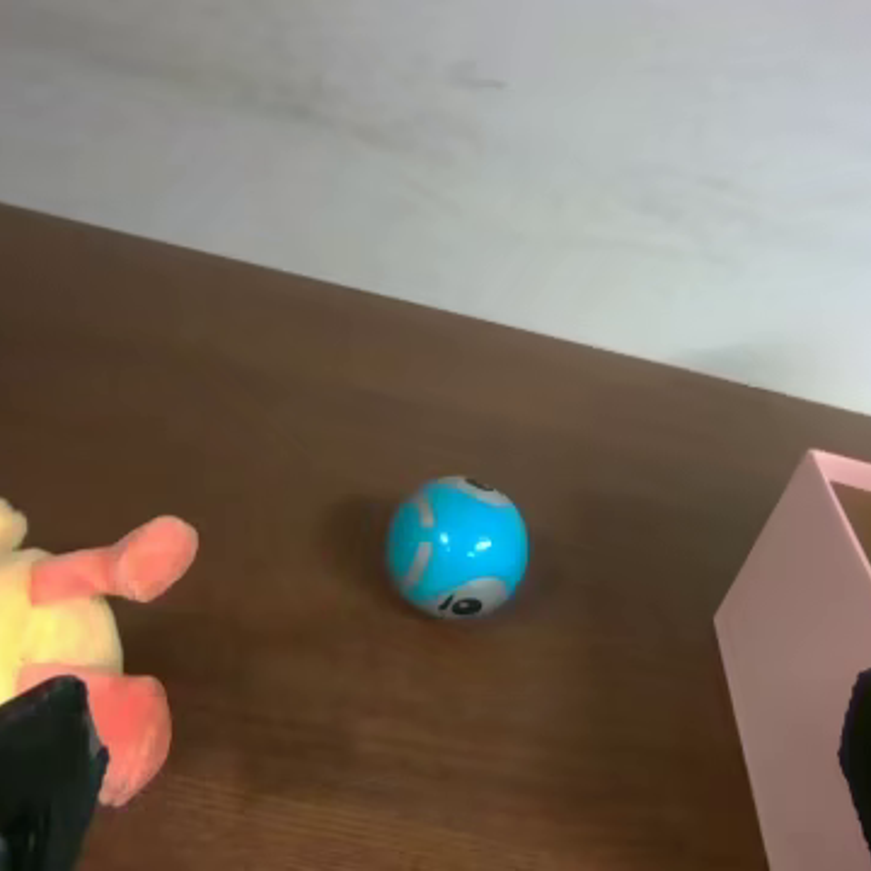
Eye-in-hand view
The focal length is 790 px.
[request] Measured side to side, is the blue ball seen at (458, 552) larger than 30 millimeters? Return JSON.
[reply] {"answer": true}
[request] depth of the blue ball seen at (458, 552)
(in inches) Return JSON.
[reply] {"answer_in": 12.2}
